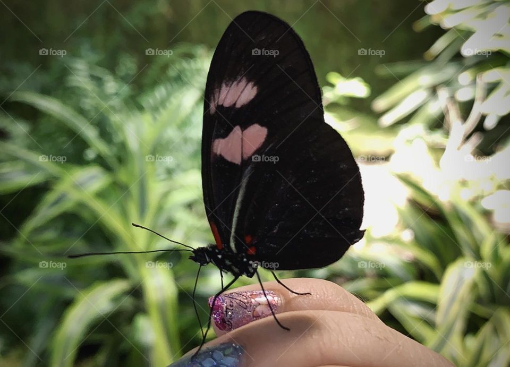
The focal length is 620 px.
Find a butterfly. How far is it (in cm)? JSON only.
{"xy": [271, 160], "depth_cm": 9.6}
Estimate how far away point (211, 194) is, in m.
0.095
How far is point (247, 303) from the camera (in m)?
0.100
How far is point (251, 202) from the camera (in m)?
0.096
